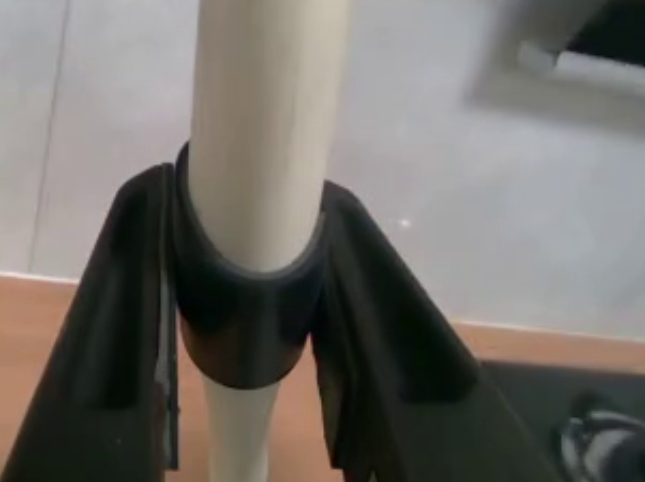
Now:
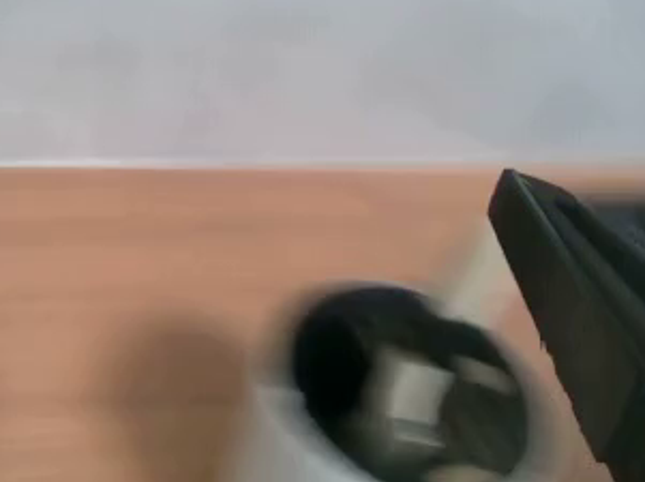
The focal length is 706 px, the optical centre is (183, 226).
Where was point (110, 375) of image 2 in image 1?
out of view
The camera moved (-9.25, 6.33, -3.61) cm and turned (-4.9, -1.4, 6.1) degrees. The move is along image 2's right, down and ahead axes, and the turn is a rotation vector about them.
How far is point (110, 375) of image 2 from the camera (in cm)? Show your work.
In image 1: out of view, so can't triangulate
Depth by eye ≈ 60.6 cm
